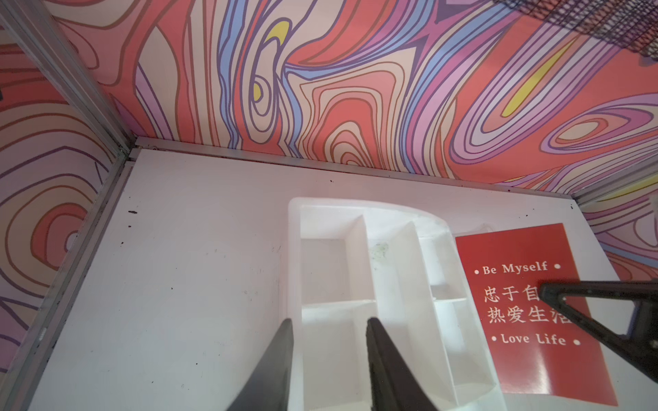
How far does the TCP still need to travel forward to reach the level of the red postcard at (x=547, y=356), in centimeters? Round it. Just the number.
=> 7
What is the two-direction offset between the gripper axis and the red postcard at (x=547, y=356), in centimeters? Round it.
=> right: 21; down: 14
